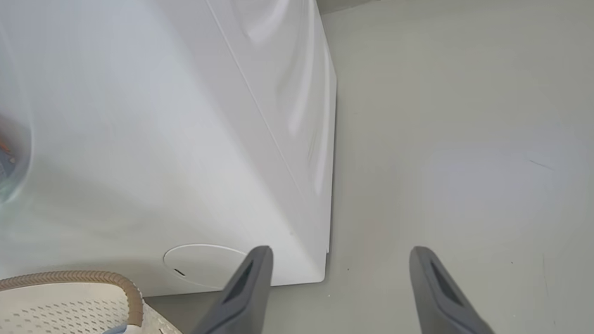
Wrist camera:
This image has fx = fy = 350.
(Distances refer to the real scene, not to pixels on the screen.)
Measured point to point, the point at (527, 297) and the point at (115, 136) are 37.3 cm apart.
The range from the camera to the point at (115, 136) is 23.0 cm.
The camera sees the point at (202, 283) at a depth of 39.4 cm.
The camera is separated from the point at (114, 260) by 36.4 cm.
